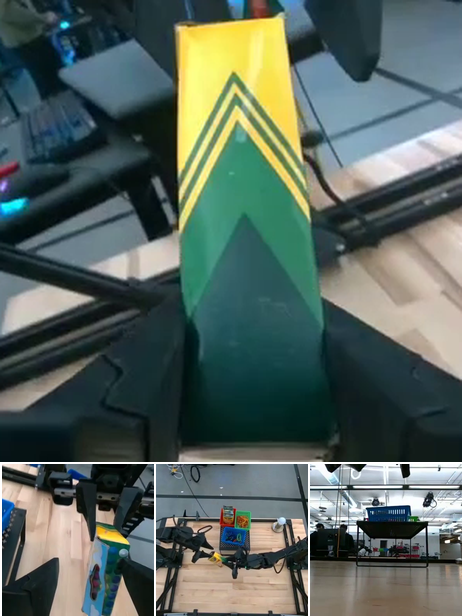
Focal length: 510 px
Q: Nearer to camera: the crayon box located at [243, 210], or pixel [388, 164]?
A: the crayon box located at [243, 210]
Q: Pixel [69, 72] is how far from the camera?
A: around 118.8 cm
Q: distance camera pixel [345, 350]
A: around 8.0 cm
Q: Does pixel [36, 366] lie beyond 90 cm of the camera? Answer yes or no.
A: no
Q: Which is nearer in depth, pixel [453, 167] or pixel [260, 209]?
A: pixel [260, 209]
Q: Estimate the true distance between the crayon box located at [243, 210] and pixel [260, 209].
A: around 0.3 cm
